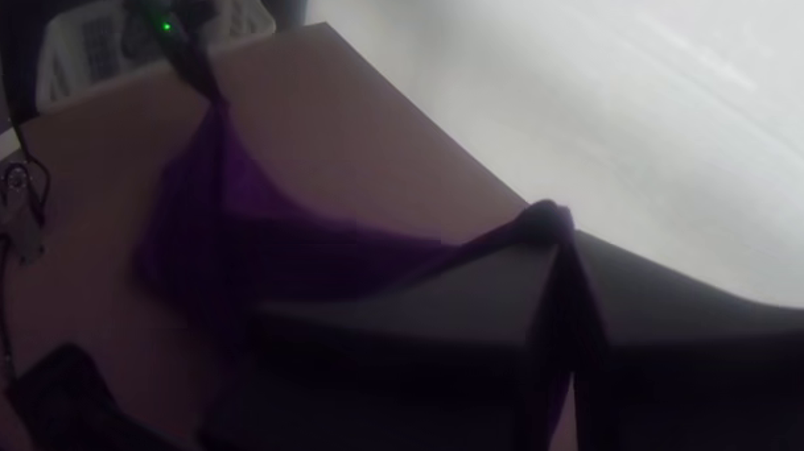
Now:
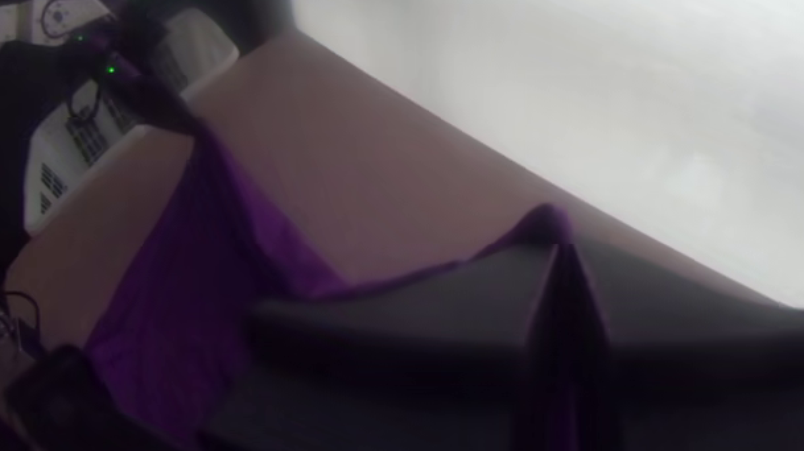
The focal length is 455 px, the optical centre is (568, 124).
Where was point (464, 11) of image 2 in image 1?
[477, 57]
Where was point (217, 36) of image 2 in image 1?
[255, 6]
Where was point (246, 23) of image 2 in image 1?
out of view
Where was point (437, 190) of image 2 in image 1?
[441, 178]
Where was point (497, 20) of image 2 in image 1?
[501, 71]
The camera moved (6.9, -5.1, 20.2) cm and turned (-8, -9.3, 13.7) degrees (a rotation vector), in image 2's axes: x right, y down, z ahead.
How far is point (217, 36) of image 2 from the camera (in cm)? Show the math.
Same point in image 1: (255, 6)
Lens distortion: too large to triangulate
Estimated depth: about 66.5 cm
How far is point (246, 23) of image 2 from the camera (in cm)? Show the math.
Same point in image 1: out of view, so can't triangulate
Estimated depth: about 134.2 cm
